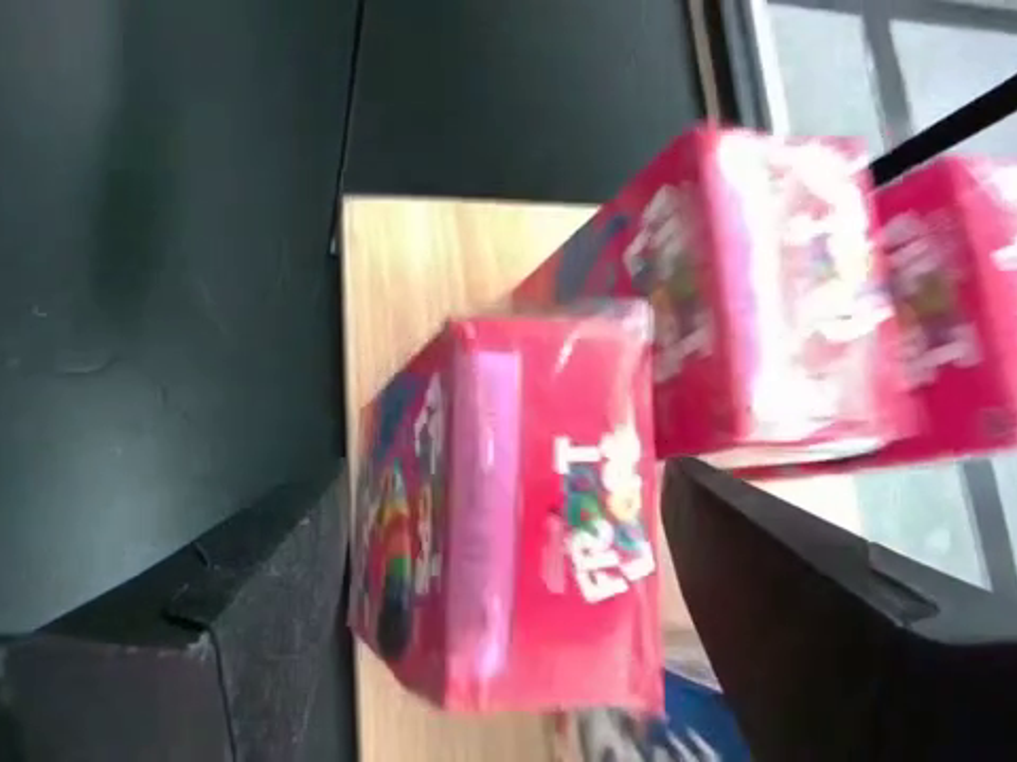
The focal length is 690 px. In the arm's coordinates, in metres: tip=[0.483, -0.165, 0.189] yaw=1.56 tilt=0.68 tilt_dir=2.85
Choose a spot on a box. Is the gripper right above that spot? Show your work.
Box: at (477, 411)
Spot straight below the gripper: (525, 495)
Gap right in the picture ~ -0.008 m
Gap up in the picture ~ 0.013 m
Picture right, in the arm's axes = (cos(yaw), sin(yaw)) = (cos(1.56), sin(1.56)) = (0.011, 1.000)
Picture up, in the arm's axes = (-sin(yaw), cos(yaw)) = (-1.000, 0.011)
Move = gap right * picture right + gap up * picture up = -0.008 * (0.011, 1.000) + 0.013 * (-1.000, 0.011) = (-0.013, -0.008) m
Target = tip + move = (0.483, -0.165) + (-0.013, -0.008) = (0.470, -0.173) m
Length of the move = sqrt((-0.013)**2 + (-0.008)**2) = 0.015 m
Lined up (within 0.02 m)? 0.015 < 0.02, so yes
